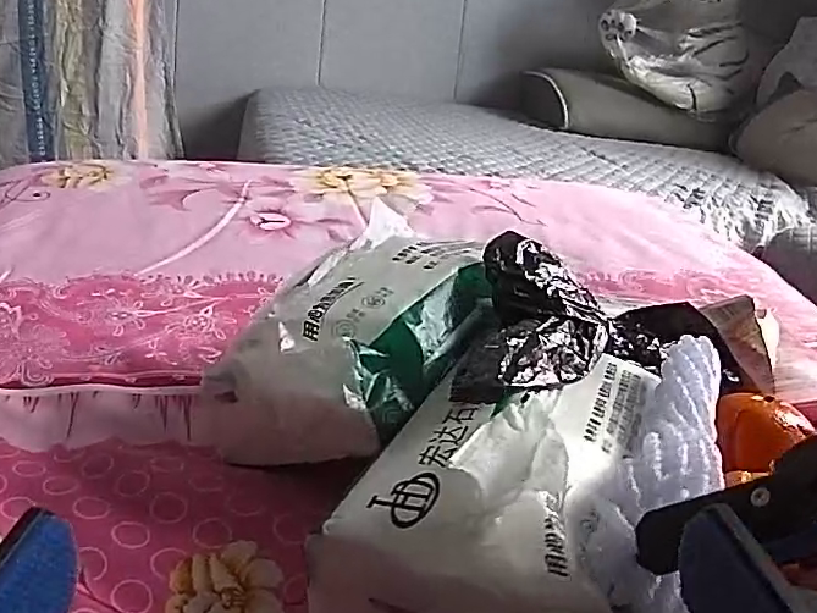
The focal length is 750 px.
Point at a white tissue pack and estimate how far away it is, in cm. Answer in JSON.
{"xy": [352, 344], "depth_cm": 26.6}
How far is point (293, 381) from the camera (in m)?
0.26
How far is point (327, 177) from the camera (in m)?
0.68
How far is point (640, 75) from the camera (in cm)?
186.9
